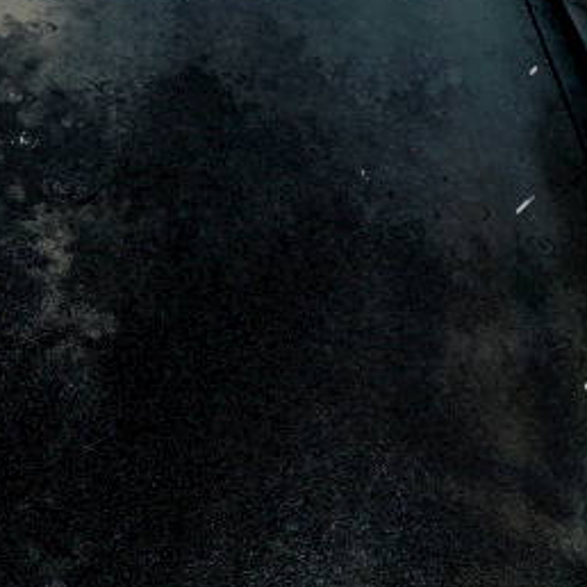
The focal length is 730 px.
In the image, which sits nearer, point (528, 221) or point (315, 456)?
point (315, 456)

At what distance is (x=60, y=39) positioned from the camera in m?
6.34

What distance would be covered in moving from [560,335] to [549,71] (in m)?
5.05

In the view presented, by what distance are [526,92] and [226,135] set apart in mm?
3856

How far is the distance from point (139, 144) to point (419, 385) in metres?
2.67

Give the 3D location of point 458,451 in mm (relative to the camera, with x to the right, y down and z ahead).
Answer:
(895, 850, 3750)

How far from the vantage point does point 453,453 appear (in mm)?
3734

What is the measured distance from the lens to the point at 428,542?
3.29 m

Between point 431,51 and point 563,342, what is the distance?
459cm

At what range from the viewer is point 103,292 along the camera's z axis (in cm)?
423

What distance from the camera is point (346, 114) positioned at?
21.2ft

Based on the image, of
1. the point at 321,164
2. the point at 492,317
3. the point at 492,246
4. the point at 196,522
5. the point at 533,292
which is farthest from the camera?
the point at 321,164

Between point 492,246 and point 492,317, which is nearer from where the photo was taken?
point 492,317

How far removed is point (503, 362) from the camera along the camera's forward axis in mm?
4360

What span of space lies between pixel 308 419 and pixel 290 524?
0.63 metres

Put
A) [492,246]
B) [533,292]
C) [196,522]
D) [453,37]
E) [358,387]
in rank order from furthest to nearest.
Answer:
[453,37] > [492,246] > [533,292] > [358,387] > [196,522]

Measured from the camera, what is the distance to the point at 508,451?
150 inches

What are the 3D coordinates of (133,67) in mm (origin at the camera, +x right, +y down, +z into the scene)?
(-1166, -1750, 6267)

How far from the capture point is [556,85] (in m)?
8.26

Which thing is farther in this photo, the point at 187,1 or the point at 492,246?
the point at 187,1

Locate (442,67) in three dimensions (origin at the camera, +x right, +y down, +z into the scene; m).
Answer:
(1.65, -2.41, 7.84)

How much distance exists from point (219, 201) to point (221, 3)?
11.2 feet

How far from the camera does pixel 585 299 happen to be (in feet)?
16.6
